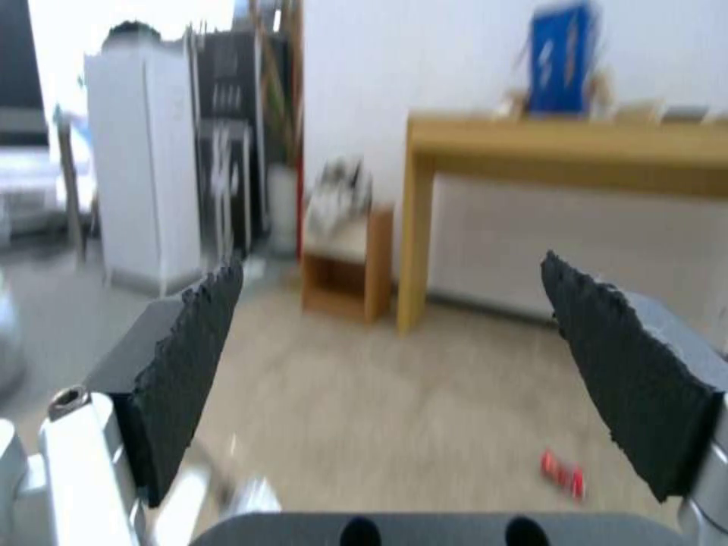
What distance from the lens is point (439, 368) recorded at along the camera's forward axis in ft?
5.253

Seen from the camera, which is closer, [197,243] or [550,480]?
[550,480]

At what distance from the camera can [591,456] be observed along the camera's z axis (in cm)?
116.5

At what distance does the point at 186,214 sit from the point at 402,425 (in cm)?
164.5

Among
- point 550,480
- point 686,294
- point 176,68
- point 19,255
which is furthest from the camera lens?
point 19,255

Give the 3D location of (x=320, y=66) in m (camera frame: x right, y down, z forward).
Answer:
(-0.278, -0.958, 2.280)

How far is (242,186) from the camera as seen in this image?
8.687ft

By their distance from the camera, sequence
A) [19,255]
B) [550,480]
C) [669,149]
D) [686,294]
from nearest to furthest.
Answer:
[550,480] → [669,149] → [686,294] → [19,255]

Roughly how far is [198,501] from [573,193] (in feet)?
6.106

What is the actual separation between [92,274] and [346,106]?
191.6cm

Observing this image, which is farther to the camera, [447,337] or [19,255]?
[19,255]

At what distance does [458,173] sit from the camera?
1.955 m

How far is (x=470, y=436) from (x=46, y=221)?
330.4 cm

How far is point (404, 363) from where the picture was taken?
1.620 metres

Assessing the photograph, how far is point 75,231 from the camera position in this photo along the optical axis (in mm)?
2732

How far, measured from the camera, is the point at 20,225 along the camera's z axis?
2.712 metres

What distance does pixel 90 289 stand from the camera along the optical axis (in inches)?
88.27

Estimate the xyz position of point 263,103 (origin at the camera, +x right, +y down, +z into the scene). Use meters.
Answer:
(-0.777, -0.970, 2.816)

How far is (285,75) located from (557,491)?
254.4 centimetres

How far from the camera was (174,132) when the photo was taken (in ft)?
6.775

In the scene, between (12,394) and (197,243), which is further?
(197,243)

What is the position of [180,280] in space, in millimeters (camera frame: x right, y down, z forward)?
(-1092, 33, 2171)

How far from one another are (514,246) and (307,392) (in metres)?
1.245
